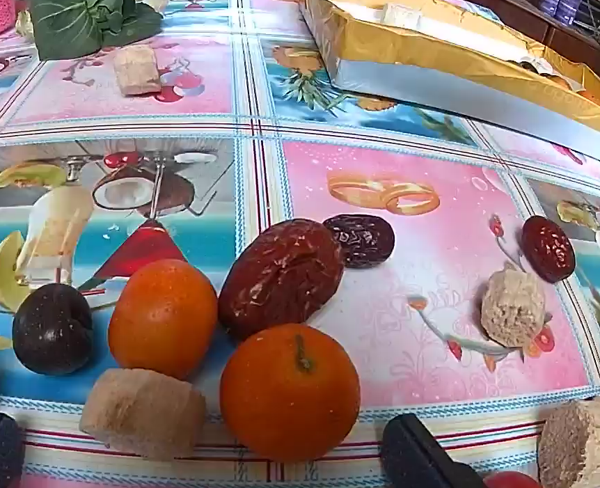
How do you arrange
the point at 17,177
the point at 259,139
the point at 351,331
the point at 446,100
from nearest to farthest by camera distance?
the point at 351,331 < the point at 17,177 < the point at 259,139 < the point at 446,100

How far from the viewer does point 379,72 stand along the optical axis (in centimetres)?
23.8

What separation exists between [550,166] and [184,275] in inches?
10.20

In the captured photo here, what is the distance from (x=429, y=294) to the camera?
155mm

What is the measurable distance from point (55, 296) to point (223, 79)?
0.584 feet

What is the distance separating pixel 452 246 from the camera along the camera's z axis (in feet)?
0.577

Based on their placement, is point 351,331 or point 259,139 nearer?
point 351,331

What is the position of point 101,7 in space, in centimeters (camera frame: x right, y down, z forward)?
(-13.5, -18.2, 25.9)

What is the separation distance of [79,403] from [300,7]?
1.159 feet

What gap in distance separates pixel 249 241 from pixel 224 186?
0.031m

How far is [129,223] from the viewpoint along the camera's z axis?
0.152 m

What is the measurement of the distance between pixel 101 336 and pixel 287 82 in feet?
0.625

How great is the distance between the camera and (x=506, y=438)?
12.2cm

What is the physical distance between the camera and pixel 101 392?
0.085 m

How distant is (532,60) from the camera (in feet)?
1.295

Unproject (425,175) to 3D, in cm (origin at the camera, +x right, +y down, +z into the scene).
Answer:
(6.4, -3.4, 20.6)

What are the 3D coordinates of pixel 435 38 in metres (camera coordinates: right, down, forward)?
(0.084, -0.118, 0.220)

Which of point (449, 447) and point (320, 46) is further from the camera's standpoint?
point (320, 46)

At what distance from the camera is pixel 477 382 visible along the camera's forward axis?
134mm

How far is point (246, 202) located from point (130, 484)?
0.113m

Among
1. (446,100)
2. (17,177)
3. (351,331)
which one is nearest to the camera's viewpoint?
(351,331)

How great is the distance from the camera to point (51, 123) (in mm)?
191
